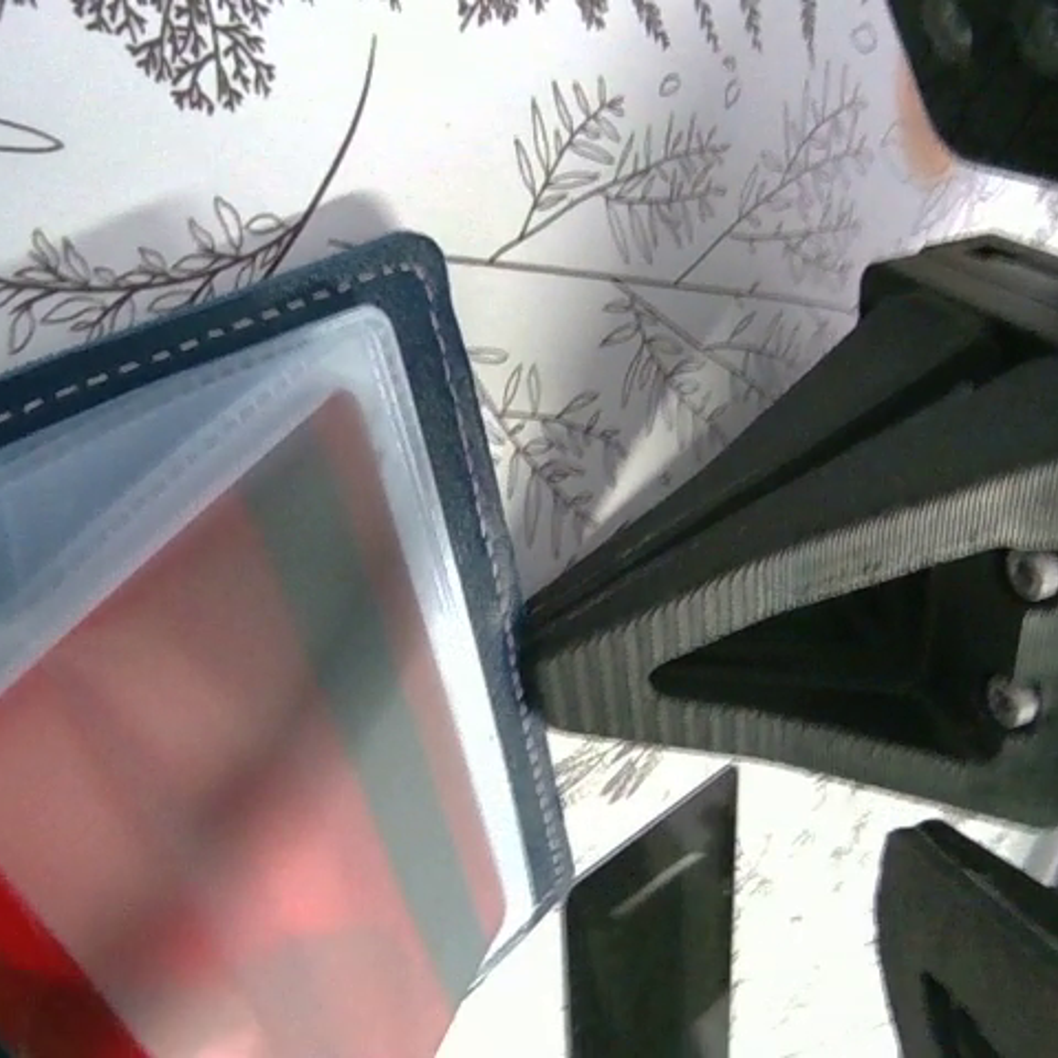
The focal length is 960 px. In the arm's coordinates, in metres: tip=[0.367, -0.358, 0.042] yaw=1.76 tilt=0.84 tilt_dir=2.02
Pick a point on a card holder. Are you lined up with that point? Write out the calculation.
Card holder: pixel (184, 512)
Spot straight below the gripper: (391, 793)
Offset right in the image ≈ -0.021 m
Offset up in the image ≈ 0.038 m
Image right, in the arm's axes = (cos(yaw), sin(yaw)) = (cos(1.76), sin(1.76)) = (-0.188, 0.982)
Image up, in the arm's axes = (-sin(yaw), cos(yaw)) = (-0.982, -0.188)
Move = offset right × image right + offset up × image up = -0.021 × (-0.188, 0.982) + 0.038 × (-0.982, -0.188) = (-0.033, -0.028) m
Target = tip + move = (0.367, -0.358) + (-0.033, -0.028) = (0.334, -0.386) m
Distance to move = √((-0.033)² + (-0.028)²) = 0.043 m
Lined up (within 0.02 m)? 0.043 ≥ 0.02, so no
